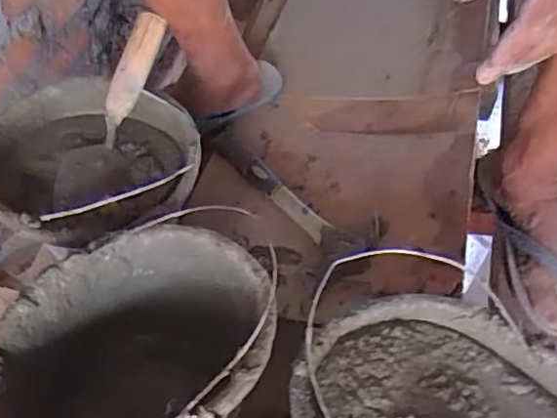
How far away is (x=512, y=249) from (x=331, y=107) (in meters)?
0.326

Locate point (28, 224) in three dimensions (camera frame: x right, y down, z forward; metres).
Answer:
(-0.257, 0.015, 0.584)

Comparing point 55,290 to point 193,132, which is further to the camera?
point 193,132

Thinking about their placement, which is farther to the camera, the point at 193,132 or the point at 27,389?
the point at 193,132

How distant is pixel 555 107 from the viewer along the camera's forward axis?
60.1 cm

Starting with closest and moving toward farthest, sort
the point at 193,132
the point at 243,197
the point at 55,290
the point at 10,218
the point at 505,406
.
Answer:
the point at 505,406 < the point at 55,290 < the point at 10,218 < the point at 193,132 < the point at 243,197

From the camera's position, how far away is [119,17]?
1230 millimetres

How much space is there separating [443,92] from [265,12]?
1.407ft

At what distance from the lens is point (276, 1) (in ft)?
3.726

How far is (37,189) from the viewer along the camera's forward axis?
26.08 inches

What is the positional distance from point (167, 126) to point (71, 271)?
22.9 cm

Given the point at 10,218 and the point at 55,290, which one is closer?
the point at 55,290

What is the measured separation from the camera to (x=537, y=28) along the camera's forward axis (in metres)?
0.334

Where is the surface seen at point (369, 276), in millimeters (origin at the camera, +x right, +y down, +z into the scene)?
(96, 73, 641)

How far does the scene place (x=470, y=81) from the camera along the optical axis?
842 mm

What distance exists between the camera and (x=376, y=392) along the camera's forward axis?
0.483 m

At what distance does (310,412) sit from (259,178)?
1.181 feet

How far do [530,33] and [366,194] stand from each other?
40.2cm

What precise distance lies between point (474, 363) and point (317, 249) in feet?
0.727

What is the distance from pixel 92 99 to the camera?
2.369ft

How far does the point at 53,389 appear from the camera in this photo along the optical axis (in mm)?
591

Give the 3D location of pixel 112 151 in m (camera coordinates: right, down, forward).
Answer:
(-0.200, -0.069, 0.697)

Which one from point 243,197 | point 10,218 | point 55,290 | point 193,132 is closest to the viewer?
point 55,290
